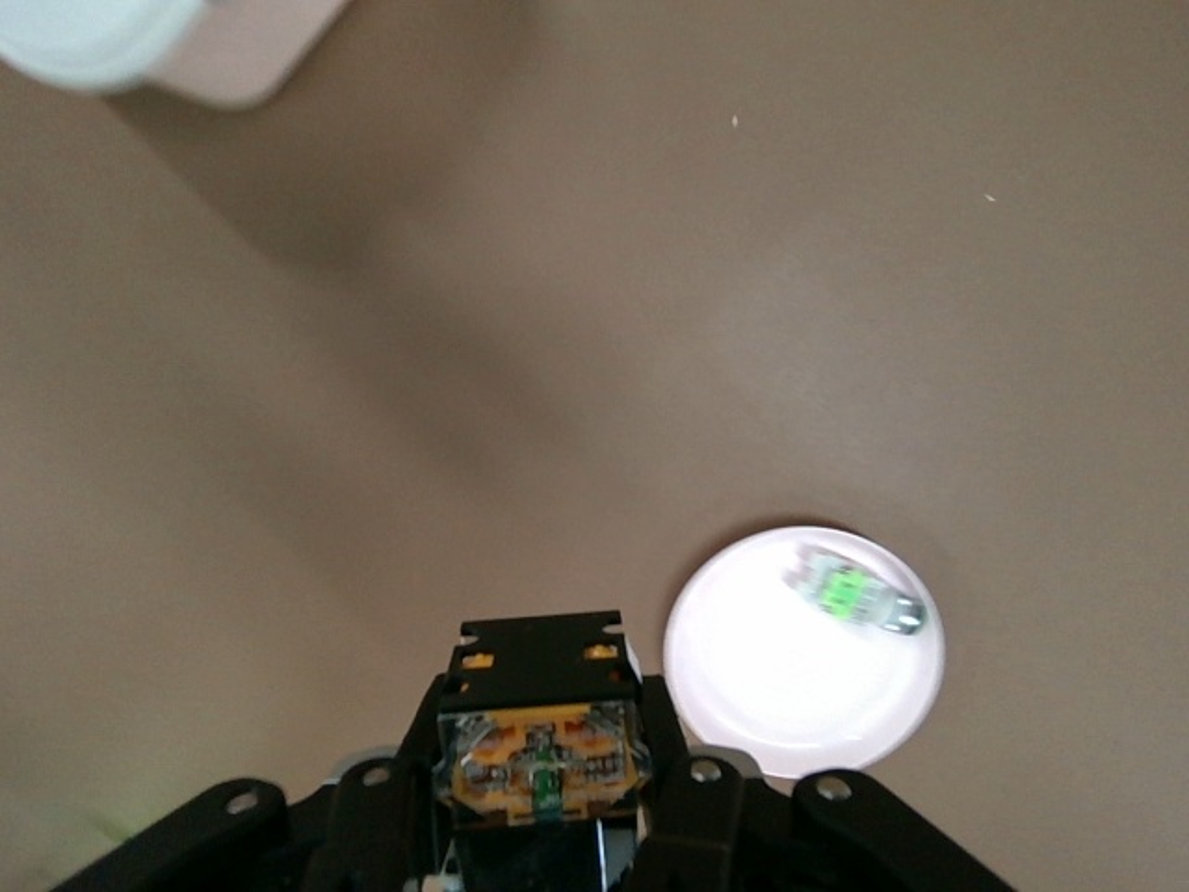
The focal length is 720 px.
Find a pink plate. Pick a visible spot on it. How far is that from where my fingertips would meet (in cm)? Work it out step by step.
Where the fingertips would meet: pixel (551, 710), depth ≈ 16.4 cm
Pink plate: pixel (771, 697), depth ≈ 51.3 cm
Forward = object depth − fingertip depth = 51.3 − 16.4 = 34.9 cm
Right of the fingertips ≈ 13.5 cm
Down from the fingertips ≈ 11.8 cm
Straight-line distance = √(forward² + right² + down²) = √(34.9² + 13.5² + 11.8²) = 39.2 cm
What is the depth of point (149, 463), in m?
0.52
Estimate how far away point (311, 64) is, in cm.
46.5
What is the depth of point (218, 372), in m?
0.50
